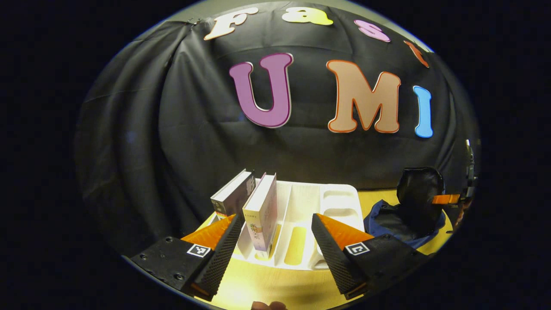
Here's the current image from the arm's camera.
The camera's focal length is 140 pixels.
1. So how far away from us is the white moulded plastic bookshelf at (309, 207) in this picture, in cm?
The camera is 38 centimeters from the white moulded plastic bookshelf at (309, 207).
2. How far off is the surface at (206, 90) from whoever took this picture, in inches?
I'd say 19 inches.
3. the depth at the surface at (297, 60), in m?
Depth: 0.37 meters.
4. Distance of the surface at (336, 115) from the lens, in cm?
Roughly 42 centimeters.
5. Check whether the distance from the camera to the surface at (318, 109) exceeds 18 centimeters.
yep
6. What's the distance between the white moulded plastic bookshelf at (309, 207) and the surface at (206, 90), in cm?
Looks like 65 centimeters.
